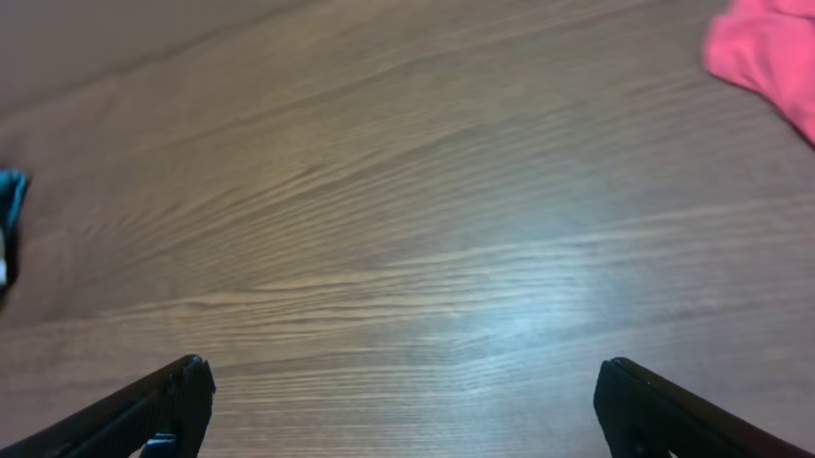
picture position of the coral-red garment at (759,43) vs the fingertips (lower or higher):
Higher.
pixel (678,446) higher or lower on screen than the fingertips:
Lower.
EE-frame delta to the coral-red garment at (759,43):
27.9 cm to the right, 6.9 cm up, 28.5 cm forward.
